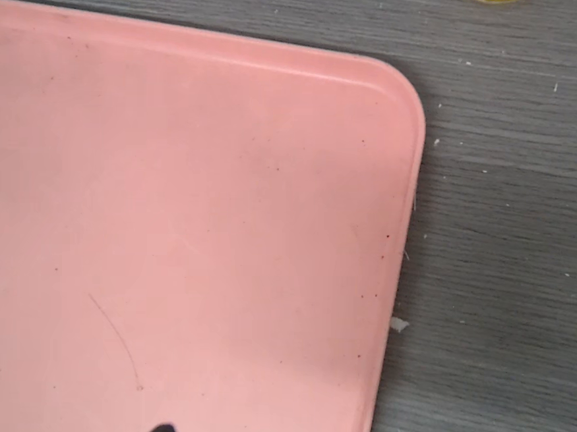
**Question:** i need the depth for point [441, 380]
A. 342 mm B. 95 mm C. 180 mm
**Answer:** C. 180 mm

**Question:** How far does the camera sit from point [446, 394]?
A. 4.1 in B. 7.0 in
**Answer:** B. 7.0 in

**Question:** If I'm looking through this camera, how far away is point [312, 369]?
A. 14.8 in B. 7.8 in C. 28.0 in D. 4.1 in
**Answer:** B. 7.8 in

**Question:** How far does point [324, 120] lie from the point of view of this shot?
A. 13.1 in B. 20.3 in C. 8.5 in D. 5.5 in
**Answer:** C. 8.5 in

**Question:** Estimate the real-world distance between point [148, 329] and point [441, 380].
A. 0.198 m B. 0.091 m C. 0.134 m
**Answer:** C. 0.134 m

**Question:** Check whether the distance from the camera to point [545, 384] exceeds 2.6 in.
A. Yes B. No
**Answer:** A. Yes

